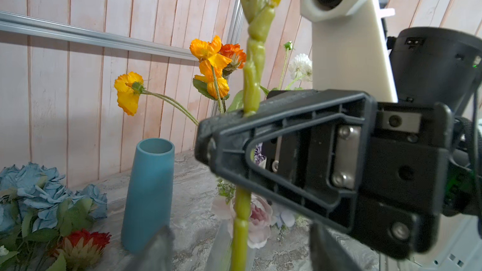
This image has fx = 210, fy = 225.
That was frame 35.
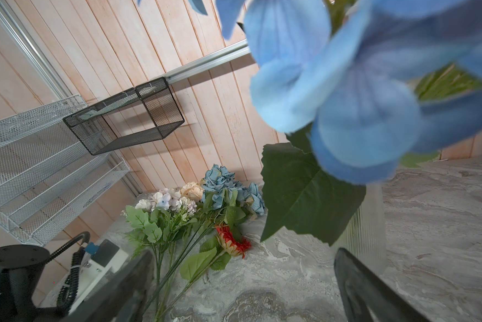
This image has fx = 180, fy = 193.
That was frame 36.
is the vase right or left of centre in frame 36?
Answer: right
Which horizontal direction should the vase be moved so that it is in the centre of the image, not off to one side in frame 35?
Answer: right
